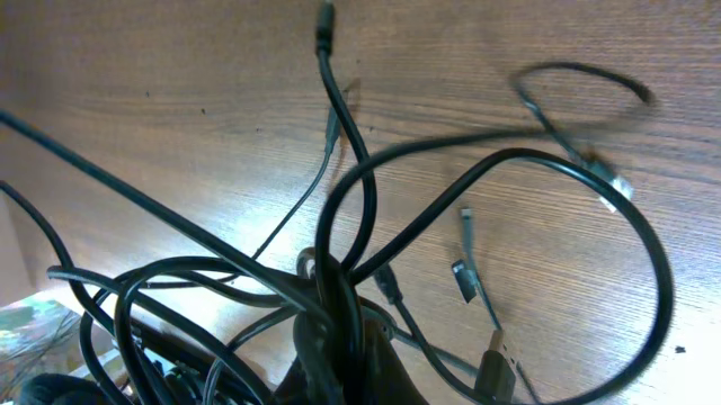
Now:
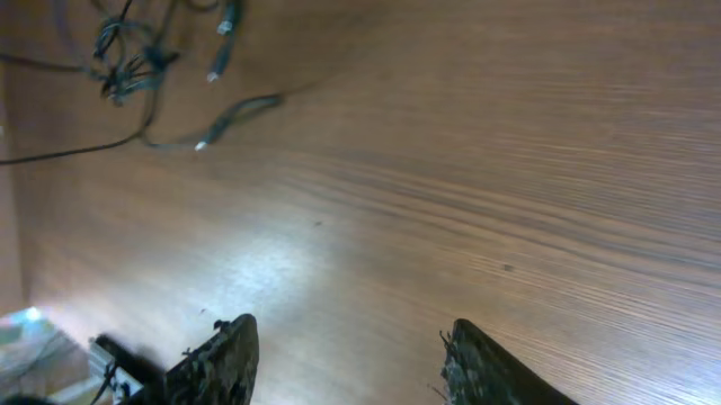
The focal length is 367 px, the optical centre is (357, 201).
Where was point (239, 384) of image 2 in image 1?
on the gripper
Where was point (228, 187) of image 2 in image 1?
[249, 141]
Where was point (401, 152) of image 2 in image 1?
[479, 76]
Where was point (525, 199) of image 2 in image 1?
[657, 120]
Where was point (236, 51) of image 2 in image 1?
out of view
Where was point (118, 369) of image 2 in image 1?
[146, 349]
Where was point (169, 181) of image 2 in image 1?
[175, 142]
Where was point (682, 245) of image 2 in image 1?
out of view
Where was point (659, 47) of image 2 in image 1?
out of view
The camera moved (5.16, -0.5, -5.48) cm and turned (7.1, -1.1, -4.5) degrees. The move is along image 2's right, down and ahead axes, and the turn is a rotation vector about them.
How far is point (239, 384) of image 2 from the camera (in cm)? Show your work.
Same point in image 1: it moves with the camera, so can't triangulate
Depth by eye ≈ 8.1 cm
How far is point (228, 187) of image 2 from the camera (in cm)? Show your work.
Same point in image 1: (249, 141)
Lens distortion: small
With the camera's turn undone = (249, 141) rotated by (-7.1, 1.1, 4.5) degrees = (261, 179)
Shift in x = 261 − 228 = 33 px
Pixels from centre = 261 − 357 = -96 px
Depth = (focal length × move right − pixels from centre × move ahead) ÷ shift = (367 × 5.16 − (-96) × (-5.48)) ÷ 33 = (1893.72 − 526.08) ÷ 33 = 1367.64 ÷ 33 = 41.4 cm
